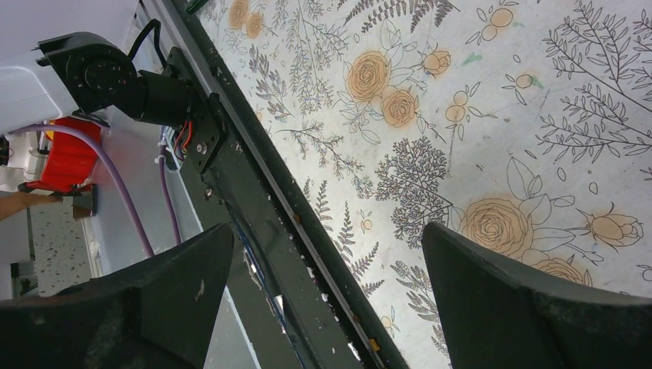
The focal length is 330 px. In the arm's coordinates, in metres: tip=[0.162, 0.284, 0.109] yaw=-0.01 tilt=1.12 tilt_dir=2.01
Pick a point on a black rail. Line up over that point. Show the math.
Black rail: at (262, 200)
Where the gripper would land: (428, 222)
Offset right in the image ≈ -0.179 m
Offset up in the image ≈ 0.019 m
Image right, in the arm's axes = (cos(yaw), sin(yaw)) = (cos(-0.01), sin(-0.01)) = (1.000, -0.010)
Image up, in the arm's axes = (-sin(yaw), cos(yaw)) = (0.010, 1.000)
Move = offset right · image right + offset up · image up = -0.179 · (1.000, -0.010) + 0.019 · (0.010, 1.000) = (-0.179, 0.021) m
New position = tip + move = (0.162, 0.284) + (-0.179, 0.021) = (-0.017, 0.305) m
Length of the move = √((-0.179)² + 0.021²) = 0.180 m
Lined up before the move (within 0.02 m)? 0.180 ≥ 0.02, so no
